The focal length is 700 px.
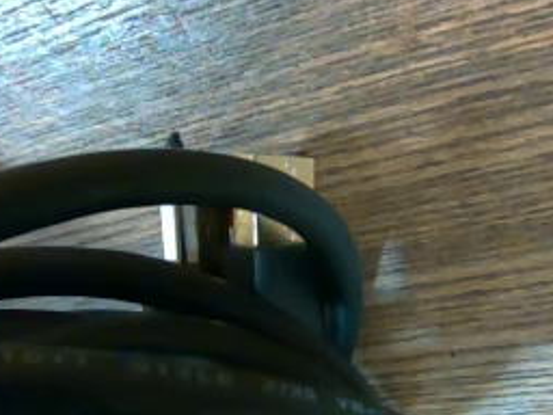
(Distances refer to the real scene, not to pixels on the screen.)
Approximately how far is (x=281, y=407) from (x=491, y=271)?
47 mm

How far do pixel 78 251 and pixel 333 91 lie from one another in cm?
4.0

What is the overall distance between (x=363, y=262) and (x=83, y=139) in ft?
0.156

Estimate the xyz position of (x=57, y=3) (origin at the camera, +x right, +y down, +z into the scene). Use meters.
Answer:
(-0.030, -0.028, 0.108)

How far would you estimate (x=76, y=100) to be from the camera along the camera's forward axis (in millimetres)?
114

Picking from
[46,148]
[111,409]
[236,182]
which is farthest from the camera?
[46,148]

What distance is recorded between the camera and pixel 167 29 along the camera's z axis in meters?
0.103

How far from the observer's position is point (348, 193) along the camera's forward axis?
0.338 ft

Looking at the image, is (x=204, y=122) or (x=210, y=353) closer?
(x=210, y=353)

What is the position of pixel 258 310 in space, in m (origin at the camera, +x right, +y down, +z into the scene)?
(-0.002, 0.012, 0.082)

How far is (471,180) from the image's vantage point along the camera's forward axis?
3.72 inches

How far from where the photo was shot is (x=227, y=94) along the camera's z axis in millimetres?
103

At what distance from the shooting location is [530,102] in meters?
0.087

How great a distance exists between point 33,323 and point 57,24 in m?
0.052

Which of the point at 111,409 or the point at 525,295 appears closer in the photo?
the point at 111,409

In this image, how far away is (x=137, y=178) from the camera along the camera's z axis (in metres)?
0.074

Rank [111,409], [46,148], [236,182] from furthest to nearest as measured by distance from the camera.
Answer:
[46,148] > [236,182] > [111,409]

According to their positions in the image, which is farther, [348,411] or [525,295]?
[525,295]

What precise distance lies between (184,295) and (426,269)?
0.040 meters

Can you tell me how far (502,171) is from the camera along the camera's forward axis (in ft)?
0.302

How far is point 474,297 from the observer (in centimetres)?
10.2

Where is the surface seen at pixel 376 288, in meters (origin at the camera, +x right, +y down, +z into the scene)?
(0.016, 0.013, 0.109)
